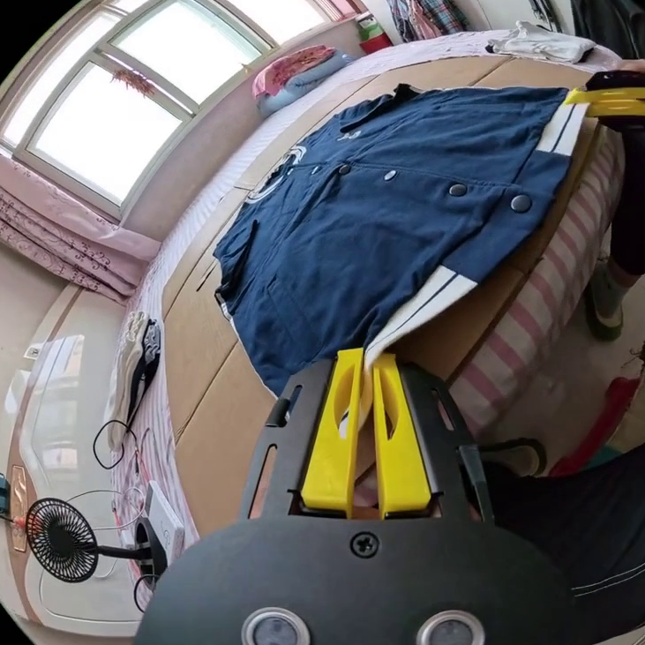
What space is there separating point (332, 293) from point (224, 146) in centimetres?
220.6

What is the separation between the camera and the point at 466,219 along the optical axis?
0.676 feet

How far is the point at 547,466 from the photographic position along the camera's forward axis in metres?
0.430

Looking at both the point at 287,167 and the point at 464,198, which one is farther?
the point at 287,167

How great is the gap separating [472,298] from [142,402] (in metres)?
0.938

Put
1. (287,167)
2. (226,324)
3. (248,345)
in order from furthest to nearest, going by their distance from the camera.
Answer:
1. (287,167)
2. (226,324)
3. (248,345)

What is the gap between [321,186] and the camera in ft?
1.307

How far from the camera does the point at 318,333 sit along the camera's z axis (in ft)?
0.848

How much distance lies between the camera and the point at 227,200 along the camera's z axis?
89.1cm

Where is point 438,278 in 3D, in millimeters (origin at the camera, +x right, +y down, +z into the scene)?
(99, -40, 198)

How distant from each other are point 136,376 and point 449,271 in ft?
2.915

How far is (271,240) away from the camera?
1.469ft

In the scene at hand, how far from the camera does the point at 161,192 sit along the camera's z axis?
169.5 centimetres

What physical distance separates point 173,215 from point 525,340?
7.746 ft

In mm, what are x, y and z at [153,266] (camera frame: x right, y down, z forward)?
(-1225, -424, 1588)

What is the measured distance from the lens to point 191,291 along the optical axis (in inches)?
26.93

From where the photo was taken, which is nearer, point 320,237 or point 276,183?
point 320,237

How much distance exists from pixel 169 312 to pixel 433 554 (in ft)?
3.021

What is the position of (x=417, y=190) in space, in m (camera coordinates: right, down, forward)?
(0.108, -0.162, 0.264)

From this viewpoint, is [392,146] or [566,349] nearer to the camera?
[392,146]

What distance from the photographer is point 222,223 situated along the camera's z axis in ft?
2.542

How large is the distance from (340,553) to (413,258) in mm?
234

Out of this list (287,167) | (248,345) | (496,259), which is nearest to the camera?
(496,259)
